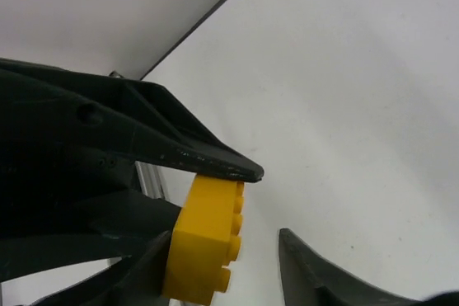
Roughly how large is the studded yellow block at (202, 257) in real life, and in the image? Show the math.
Real size ~ 5.3 cm
Opposite edges: (194, 302), (218, 179)
Size in the image = sqrt((218 - 194)**2 + (302 - 179)**2) = 125 px
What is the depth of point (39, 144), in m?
0.14
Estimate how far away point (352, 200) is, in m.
0.36
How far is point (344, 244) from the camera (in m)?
0.36
